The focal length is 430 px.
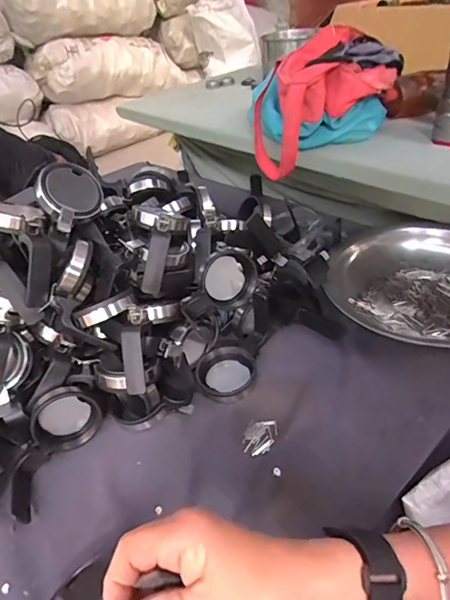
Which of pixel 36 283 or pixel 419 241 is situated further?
pixel 419 241

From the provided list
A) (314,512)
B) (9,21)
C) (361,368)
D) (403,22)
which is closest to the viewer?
(314,512)

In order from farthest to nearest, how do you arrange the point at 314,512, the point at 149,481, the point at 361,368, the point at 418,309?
the point at 418,309 → the point at 361,368 → the point at 149,481 → the point at 314,512

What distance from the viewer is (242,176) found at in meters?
0.936

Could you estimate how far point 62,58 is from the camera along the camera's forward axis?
2148 mm

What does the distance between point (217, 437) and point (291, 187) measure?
522 millimetres

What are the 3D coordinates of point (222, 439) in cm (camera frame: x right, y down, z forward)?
(-0.3, 15.0, 46.0)

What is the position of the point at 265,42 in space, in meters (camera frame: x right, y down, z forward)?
(0.080, -0.512, 0.853)

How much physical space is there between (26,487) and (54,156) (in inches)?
39.84

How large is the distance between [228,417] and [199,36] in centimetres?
246.2

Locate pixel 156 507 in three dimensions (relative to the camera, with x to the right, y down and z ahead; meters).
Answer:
(-0.066, 0.202, 0.417)

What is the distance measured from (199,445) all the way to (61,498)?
148 mm

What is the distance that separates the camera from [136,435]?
48.4 centimetres

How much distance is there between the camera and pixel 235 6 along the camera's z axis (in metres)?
2.289

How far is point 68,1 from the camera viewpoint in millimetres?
2057

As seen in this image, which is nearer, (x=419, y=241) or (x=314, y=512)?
(x=314, y=512)

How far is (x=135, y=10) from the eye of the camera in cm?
225.3

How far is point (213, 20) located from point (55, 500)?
245.1 centimetres

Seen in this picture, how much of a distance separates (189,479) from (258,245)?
0.287 meters

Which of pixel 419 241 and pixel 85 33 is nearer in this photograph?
pixel 419 241

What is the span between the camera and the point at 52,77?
7.214 feet

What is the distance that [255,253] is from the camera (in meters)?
0.567

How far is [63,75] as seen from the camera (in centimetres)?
219.0
